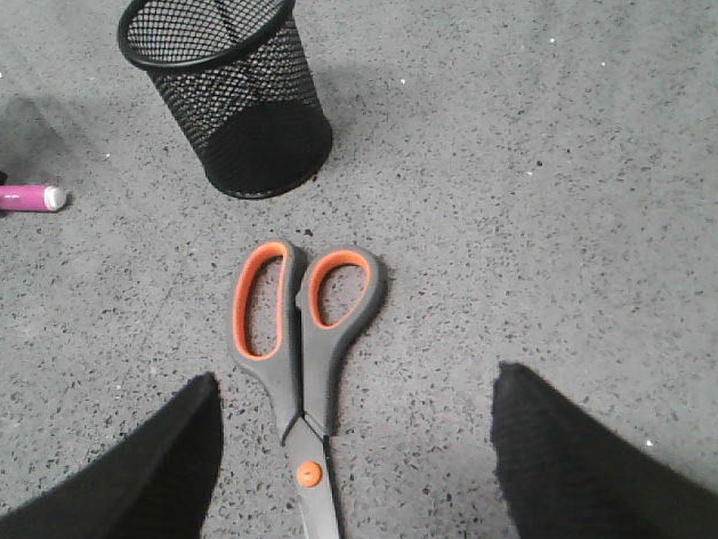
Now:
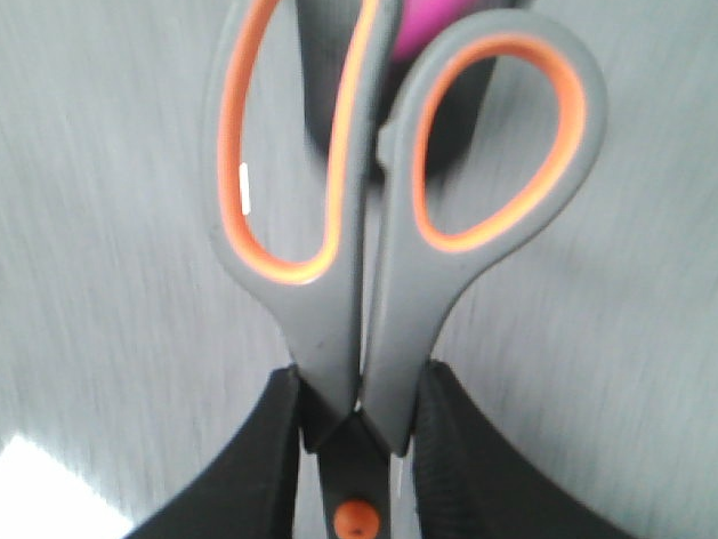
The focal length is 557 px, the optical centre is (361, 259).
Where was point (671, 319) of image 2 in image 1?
[513, 183]
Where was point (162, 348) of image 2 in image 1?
[120, 331]
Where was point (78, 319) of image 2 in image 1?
[54, 332]
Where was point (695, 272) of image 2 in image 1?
[526, 145]
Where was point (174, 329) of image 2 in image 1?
[127, 315]
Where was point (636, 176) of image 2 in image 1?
[466, 97]
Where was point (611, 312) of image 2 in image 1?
[464, 194]
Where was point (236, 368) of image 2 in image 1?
[179, 326]
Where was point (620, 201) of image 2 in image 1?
[457, 118]
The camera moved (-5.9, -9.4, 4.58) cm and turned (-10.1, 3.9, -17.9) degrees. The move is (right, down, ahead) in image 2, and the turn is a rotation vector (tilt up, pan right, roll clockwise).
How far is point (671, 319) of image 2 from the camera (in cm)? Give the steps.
In image 1: (513, 183)
Lens distortion: small
With the camera's turn undone = (513, 183) rotated by (10.1, -3.9, 17.9) degrees = (509, 130)
Shift in y = 130 - 319 = -189 px
Pixels from centre = 130 - 259 = -129 px
Depth = (focal length * move down - pixels from centre * move ahead) / shift = (557 * (-9.4) - (-129) * 4.58) / (-189) = (-5235.8 - (-590.82)) / (-189) = -4644.98 / (-189) = 24.6 cm
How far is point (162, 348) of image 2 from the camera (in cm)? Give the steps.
In image 1: (120, 331)
Lens distortion: small
With the camera's turn undone = (120, 331) rotated by (10.1, -3.9, 17.9) degrees = (77, 148)
Shift in y = 148 - 348 = -200 px
Pixels from centre = 148 - 259 = -111 px
Depth = (focal length * move down - pixels from centre * move ahead) / shift = (557 * (-9.4) - (-111) * 4.58) / (-200) = (-5235.8 - (-508.38)) / (-200) = -4727.42 / (-200) = 23.6 cm
